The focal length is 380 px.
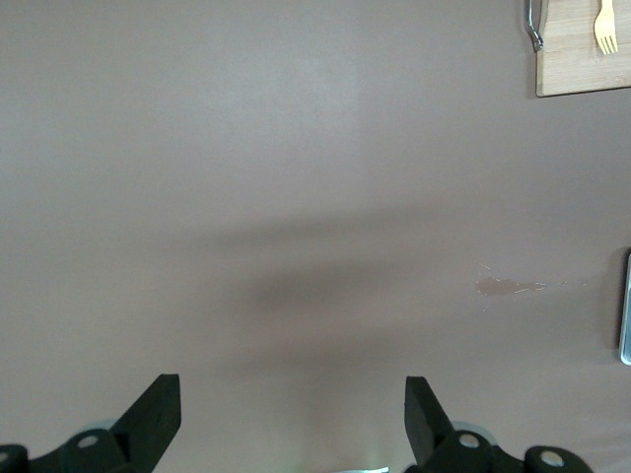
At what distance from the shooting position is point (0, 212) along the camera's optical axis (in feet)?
1.77

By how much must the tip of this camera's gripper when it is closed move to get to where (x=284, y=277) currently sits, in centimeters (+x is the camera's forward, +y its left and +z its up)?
(41.6, 4.1, 0.7)

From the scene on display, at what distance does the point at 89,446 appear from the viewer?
0.10 meters

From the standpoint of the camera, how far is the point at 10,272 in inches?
22.13

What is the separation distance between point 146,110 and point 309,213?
0.26 meters

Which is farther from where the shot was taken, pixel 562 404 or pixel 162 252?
pixel 562 404

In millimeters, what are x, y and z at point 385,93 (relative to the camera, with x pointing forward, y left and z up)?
(521, -92, 202)

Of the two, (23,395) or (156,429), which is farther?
(23,395)

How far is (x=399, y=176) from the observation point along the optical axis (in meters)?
0.55

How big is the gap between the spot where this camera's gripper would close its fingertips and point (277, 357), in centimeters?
46.9

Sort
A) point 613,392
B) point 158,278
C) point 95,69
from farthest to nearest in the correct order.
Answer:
point 613,392
point 158,278
point 95,69

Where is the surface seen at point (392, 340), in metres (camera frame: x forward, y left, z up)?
(0.613, -0.119, -0.160)

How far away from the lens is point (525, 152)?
0.55 meters

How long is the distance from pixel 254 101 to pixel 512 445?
0.72 metres

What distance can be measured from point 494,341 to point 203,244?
487 mm

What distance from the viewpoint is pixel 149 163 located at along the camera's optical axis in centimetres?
53.2

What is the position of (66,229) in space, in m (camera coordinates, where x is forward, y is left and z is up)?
(0.550, 0.366, 0.017)

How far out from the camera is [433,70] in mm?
516

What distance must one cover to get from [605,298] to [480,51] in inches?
17.14

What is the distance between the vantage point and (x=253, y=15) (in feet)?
1.61

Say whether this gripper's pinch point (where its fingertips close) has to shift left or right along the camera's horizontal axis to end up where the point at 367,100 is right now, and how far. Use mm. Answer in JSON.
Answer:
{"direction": "right", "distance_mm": 77}

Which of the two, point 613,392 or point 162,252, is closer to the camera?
point 162,252

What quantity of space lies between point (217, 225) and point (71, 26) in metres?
0.31

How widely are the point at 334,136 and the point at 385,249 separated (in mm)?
182

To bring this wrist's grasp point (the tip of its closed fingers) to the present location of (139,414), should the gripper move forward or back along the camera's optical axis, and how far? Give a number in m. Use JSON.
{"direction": "back", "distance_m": 0.042}

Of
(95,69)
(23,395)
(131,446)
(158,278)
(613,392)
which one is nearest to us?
(131,446)

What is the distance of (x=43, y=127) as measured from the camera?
0.52 metres
